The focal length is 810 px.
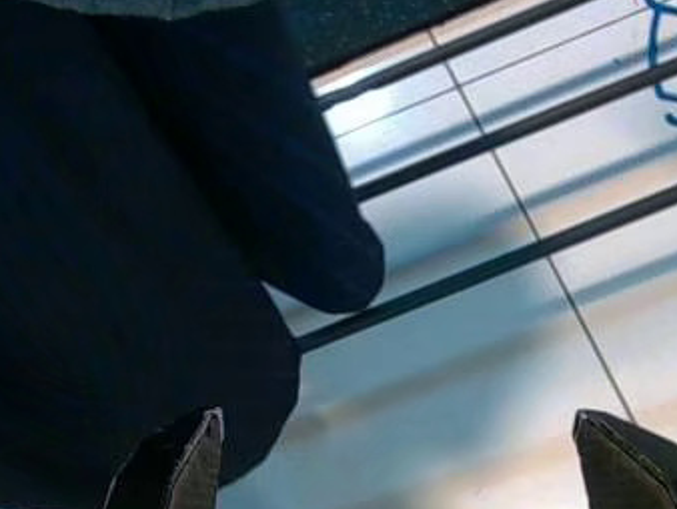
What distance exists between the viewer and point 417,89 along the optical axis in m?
0.895

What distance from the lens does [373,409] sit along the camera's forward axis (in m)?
0.742

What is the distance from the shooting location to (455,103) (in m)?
0.876

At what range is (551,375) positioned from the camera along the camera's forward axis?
713mm

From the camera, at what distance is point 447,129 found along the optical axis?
862 millimetres

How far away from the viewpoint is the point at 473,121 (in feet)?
2.821

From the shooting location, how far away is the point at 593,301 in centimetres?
73.4

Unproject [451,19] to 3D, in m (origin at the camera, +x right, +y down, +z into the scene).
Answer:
(0.126, -0.260, 0.934)

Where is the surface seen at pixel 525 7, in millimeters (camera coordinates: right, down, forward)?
(206, -270, 922)

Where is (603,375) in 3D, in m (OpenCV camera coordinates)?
(0.232, 0.106, 0.704)

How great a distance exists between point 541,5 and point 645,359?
0.383 m

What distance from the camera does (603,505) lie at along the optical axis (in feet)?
0.323

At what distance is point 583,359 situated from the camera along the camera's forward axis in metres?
0.712
